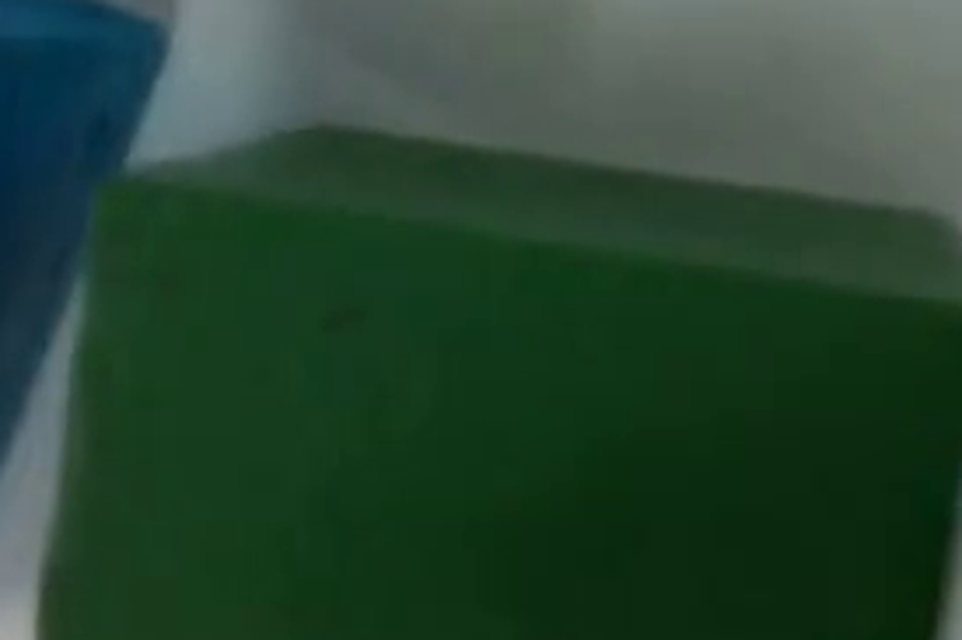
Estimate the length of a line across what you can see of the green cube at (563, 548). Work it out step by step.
Actual size ≈ 4.8 cm
Endpoints: (67, 476), (940, 603)
Size in pixels = √((940 − 67)² + (603 − 476)²) = 882 px
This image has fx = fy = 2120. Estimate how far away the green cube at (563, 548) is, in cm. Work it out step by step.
Depth = focal length × actual size / size in pixels = 2120 × 4.8 / 882 = 11.5 cm
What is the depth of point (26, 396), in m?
0.171
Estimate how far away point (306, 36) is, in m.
0.170
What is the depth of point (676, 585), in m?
0.114
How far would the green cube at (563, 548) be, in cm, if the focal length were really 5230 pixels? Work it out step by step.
Depth = focal length × actual size / size in pixels = 5230 × 4.8 / 882 = 28.5 cm
